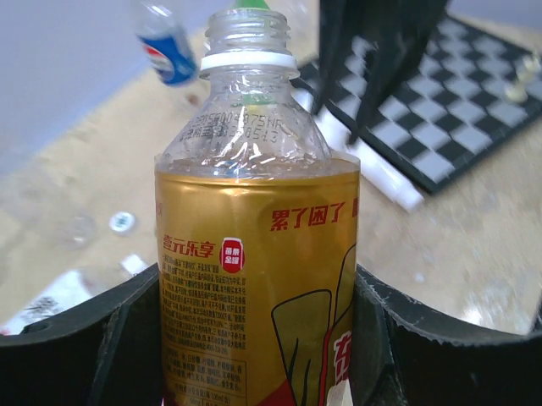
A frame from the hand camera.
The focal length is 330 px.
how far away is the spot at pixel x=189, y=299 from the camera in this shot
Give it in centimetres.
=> 9.0
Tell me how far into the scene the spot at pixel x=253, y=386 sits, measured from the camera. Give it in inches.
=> 3.6
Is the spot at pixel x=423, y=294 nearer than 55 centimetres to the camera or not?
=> yes
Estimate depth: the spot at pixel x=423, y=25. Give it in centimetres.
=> 19.8
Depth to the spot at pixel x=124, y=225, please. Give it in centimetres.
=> 42.9
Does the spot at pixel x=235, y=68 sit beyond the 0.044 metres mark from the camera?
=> yes
